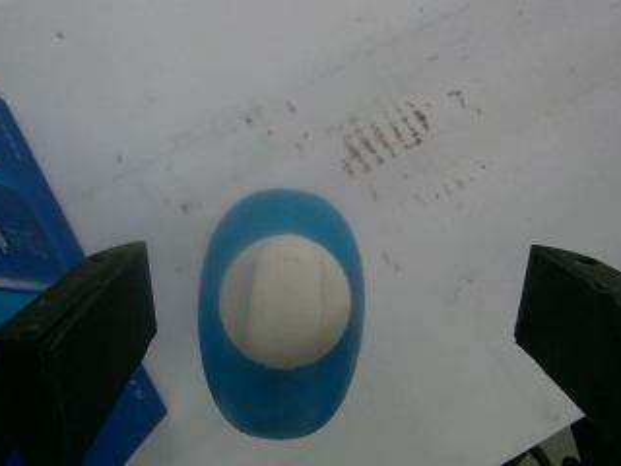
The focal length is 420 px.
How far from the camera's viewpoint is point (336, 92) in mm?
307

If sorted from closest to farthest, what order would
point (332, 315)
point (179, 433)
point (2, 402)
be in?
1. point (2, 402)
2. point (332, 315)
3. point (179, 433)

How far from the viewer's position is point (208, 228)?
290mm

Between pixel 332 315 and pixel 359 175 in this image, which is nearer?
pixel 332 315

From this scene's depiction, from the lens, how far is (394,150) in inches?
12.10

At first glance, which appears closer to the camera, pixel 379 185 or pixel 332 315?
pixel 332 315

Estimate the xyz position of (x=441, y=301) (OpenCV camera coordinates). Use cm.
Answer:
(9.2, 4.8, 30.0)

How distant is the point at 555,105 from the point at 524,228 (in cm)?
9.7

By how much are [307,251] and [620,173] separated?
32.4 centimetres

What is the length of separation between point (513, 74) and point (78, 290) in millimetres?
339

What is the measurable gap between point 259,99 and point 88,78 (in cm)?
12.3

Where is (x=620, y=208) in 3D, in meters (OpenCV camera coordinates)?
(0.227, -0.018, 0.318)

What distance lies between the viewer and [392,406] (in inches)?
11.45

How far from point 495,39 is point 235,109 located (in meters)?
0.203

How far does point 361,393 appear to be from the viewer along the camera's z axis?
11.41 inches

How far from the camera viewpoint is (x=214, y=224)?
0.952ft

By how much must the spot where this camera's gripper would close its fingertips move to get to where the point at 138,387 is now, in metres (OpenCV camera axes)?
(-0.109, 0.086, 0.137)

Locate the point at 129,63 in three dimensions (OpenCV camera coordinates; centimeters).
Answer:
(-13.1, -12.2, 29.6)

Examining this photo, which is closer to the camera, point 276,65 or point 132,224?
point 132,224

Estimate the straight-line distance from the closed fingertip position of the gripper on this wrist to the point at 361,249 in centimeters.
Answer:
18.8

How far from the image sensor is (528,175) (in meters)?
0.314

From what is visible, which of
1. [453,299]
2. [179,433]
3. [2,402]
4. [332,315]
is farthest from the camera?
[453,299]

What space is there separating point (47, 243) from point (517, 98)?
0.333m

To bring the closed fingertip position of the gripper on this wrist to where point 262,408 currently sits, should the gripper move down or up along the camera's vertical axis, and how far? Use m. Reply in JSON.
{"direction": "down", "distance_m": 0.042}

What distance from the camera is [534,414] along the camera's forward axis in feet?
0.980

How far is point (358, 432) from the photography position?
0.942ft

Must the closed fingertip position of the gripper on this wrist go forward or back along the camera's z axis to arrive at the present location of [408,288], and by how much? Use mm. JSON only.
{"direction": "forward", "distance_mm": 185}
